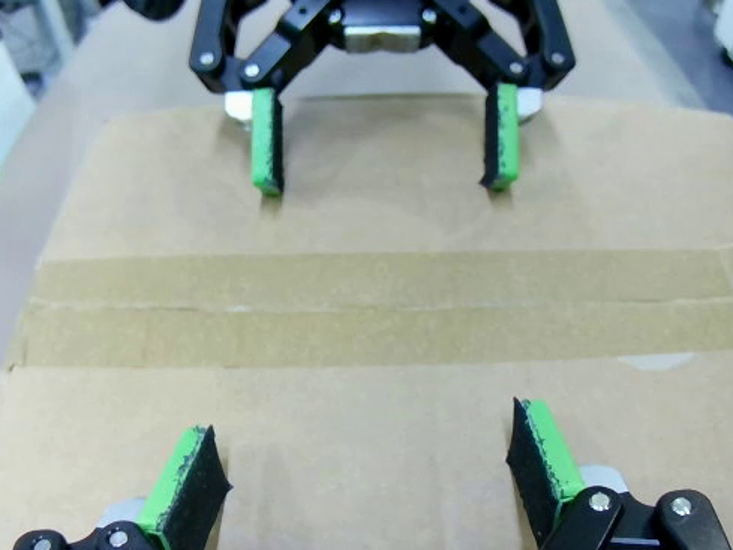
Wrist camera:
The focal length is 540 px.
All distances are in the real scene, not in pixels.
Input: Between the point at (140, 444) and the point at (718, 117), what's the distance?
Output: 313 millimeters
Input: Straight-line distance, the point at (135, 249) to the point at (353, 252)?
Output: 93 millimeters
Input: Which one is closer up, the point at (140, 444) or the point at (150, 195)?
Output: the point at (140, 444)
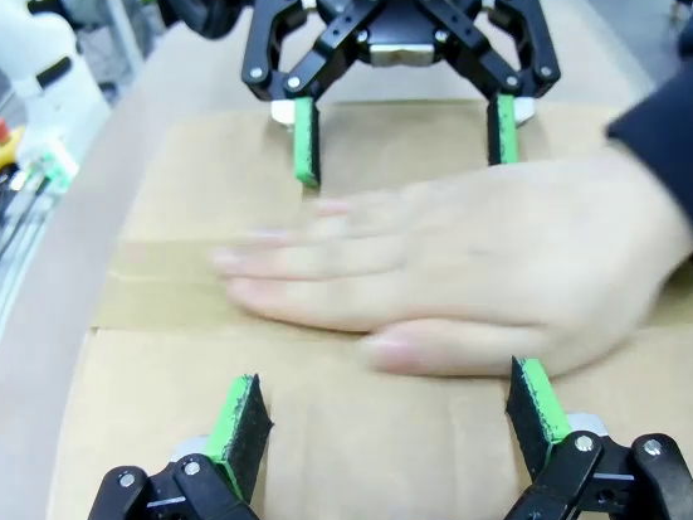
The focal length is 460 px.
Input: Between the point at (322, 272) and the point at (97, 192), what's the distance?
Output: 329 millimeters
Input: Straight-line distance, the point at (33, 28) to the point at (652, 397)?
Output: 688 millimeters
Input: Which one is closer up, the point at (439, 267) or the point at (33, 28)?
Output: the point at (439, 267)
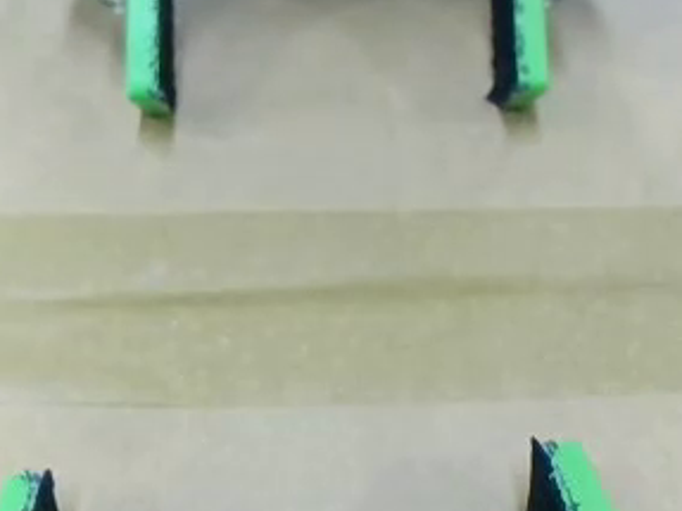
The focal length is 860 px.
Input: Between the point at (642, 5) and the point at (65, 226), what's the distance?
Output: 182 millimeters
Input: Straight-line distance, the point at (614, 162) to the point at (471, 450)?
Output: 90 millimeters
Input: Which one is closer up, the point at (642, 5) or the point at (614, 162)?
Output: the point at (614, 162)
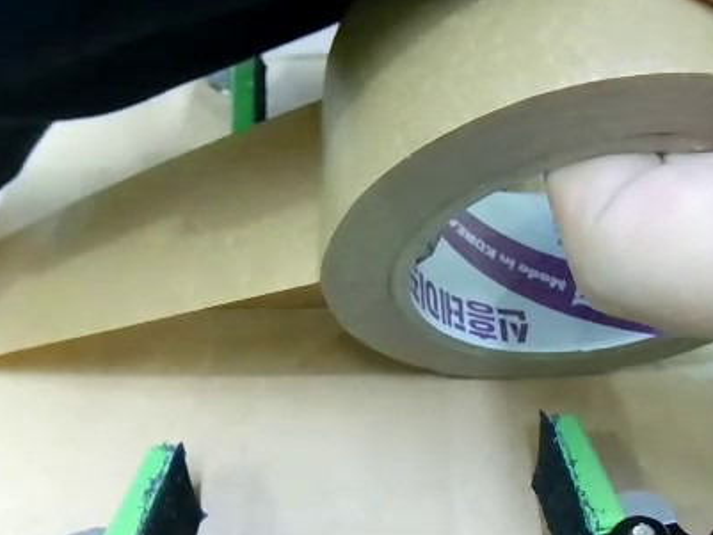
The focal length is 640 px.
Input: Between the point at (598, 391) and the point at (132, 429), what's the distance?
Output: 123 millimeters
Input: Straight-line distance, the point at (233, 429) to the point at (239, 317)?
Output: 42 millimeters
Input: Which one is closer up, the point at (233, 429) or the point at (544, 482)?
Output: the point at (544, 482)
